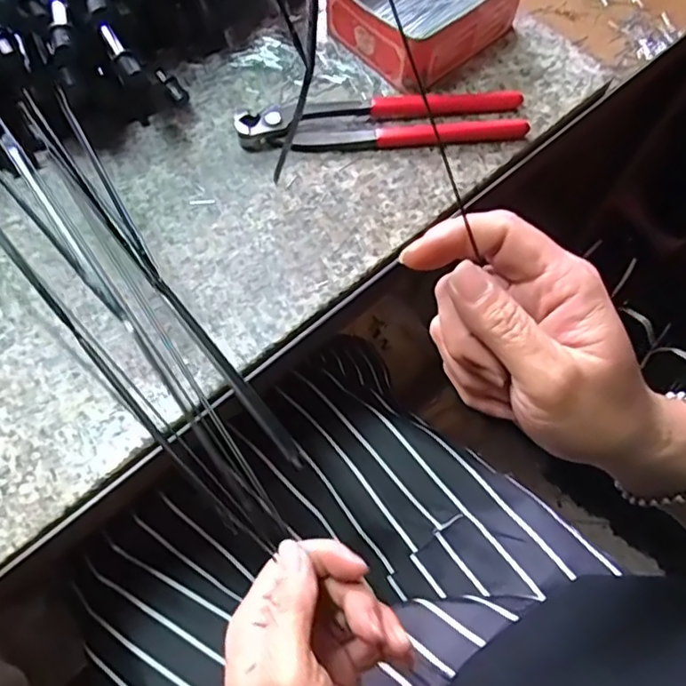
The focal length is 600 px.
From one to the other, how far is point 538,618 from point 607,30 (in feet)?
1.49

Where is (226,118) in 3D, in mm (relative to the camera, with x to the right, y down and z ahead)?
(-82, -158, 425)

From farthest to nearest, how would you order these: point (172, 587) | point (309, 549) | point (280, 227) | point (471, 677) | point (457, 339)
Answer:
point (172, 587) > point (280, 227) > point (471, 677) > point (309, 549) > point (457, 339)

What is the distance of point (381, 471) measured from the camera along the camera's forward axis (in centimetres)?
46.2

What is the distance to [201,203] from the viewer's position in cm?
39.8

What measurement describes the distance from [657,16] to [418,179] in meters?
0.28

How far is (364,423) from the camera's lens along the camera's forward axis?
1.586 ft

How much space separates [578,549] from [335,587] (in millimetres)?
217

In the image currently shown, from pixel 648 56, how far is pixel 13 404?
0.53 m

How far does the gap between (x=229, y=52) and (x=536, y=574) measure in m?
0.43

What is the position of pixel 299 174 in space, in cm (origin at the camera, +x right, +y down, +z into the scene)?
(-3.0, -11.4, 40.8)

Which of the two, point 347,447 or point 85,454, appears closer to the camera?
point 85,454

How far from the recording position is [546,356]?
0.22 m

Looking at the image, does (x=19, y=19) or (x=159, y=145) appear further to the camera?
(x=159, y=145)

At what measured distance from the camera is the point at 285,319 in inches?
14.40

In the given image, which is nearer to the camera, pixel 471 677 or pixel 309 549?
pixel 309 549

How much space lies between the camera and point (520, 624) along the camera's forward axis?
1.150ft

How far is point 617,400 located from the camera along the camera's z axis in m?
0.23

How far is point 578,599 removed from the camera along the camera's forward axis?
0.35m

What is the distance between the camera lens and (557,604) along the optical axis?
0.35m

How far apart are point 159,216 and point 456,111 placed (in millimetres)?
219

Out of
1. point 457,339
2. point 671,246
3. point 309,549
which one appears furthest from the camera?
point 671,246

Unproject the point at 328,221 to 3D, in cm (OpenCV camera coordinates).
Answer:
(-1.0, -7.9, 39.4)
